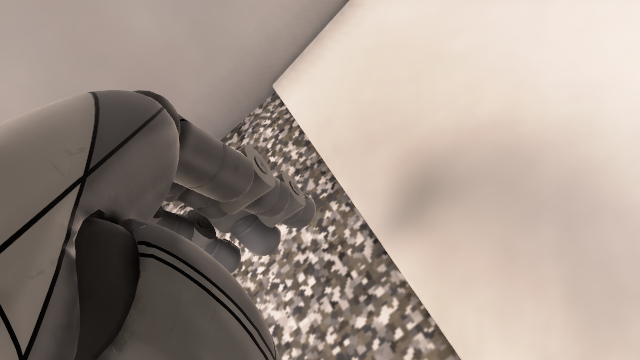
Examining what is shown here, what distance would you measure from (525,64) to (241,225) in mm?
171

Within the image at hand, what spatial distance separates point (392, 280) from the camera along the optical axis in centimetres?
28.7

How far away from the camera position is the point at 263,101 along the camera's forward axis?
17.84 inches

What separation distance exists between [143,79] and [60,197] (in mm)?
348

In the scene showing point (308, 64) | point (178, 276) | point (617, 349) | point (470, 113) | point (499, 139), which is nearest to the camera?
point (178, 276)

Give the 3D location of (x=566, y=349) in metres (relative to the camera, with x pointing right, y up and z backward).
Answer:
(0.093, -0.064, -0.211)

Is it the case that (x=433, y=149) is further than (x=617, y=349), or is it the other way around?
(x=433, y=149)

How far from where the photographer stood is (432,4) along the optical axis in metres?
0.36

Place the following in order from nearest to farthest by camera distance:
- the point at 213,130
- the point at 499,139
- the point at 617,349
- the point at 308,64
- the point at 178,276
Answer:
the point at 178,276, the point at 617,349, the point at 499,139, the point at 308,64, the point at 213,130

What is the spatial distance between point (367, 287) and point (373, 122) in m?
0.10

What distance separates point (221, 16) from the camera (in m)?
0.40

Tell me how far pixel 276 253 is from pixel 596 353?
19.3cm

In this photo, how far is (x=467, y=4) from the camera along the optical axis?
13.28 inches

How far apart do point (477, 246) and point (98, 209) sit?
0.20 m

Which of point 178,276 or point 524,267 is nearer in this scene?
point 178,276

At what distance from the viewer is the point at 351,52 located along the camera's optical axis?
1.291 ft

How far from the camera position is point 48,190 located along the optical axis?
80mm

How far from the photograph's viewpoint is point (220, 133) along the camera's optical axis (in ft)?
1.49

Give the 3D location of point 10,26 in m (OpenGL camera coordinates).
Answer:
(-0.198, 0.098, -0.357)

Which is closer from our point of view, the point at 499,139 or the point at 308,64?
the point at 499,139

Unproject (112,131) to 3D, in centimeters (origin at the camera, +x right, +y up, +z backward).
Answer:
(-3.8, 0.9, -10.3)

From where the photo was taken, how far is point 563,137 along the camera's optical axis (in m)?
0.25

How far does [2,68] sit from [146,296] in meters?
0.35
